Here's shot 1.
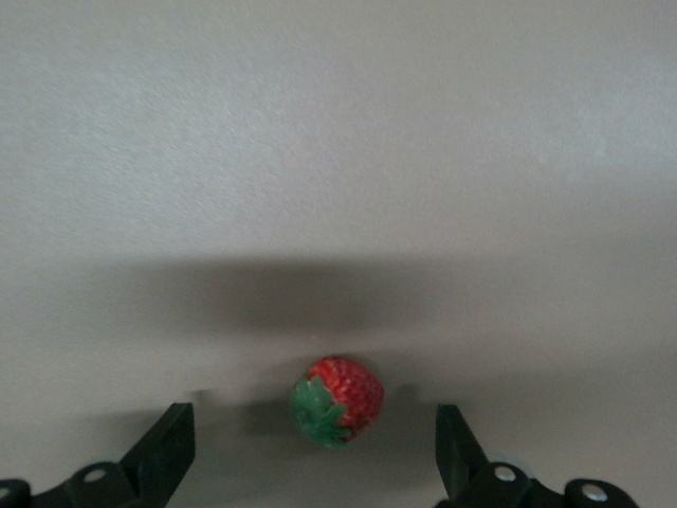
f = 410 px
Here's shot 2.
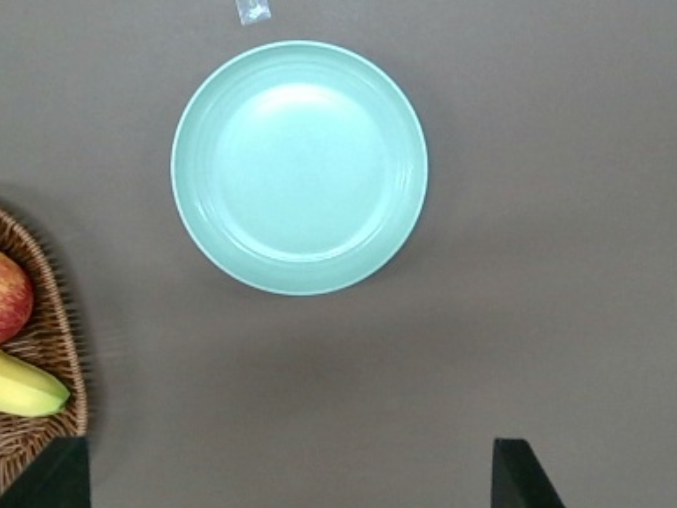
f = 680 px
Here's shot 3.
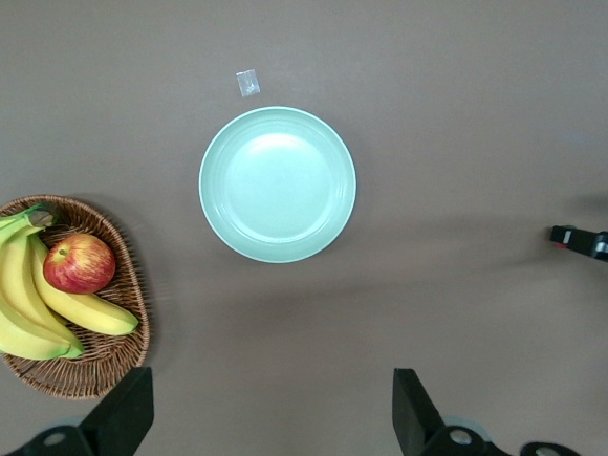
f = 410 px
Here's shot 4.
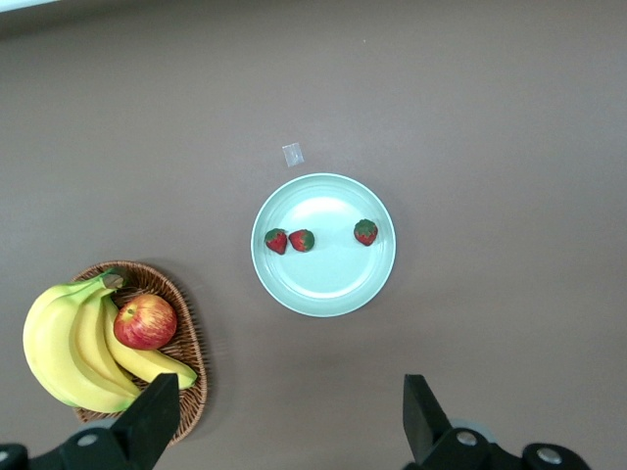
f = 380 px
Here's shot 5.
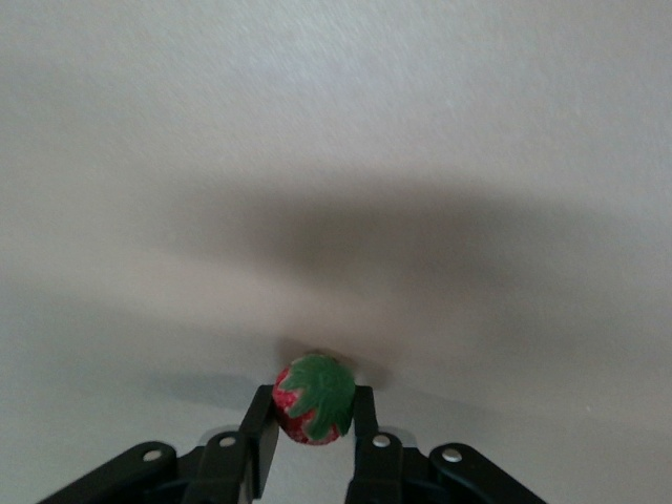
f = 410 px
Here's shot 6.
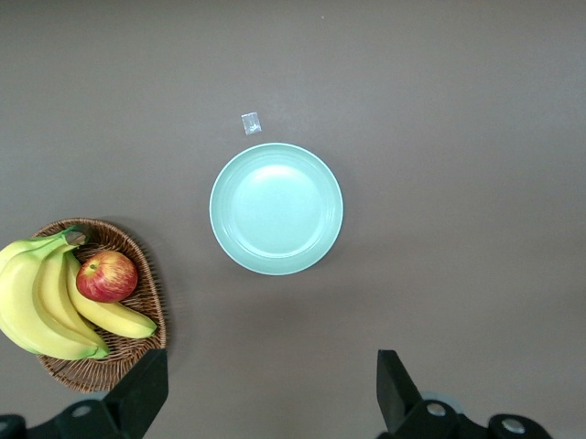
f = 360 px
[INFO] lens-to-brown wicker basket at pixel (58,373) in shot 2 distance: 22.0 inches
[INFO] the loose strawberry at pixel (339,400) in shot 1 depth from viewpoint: 5.8 inches
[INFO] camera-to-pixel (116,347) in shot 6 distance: 22.1 inches
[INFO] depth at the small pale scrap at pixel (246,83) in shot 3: 20.2 inches
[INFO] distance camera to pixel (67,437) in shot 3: 4.1 inches
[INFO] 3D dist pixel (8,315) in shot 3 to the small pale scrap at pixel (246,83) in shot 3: 15.4 inches
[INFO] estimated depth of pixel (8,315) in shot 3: 18.0 inches
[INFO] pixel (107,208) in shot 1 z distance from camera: 5.8 inches
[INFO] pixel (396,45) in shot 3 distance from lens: 20.0 inches
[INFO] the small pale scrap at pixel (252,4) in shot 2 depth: 20.5 inches
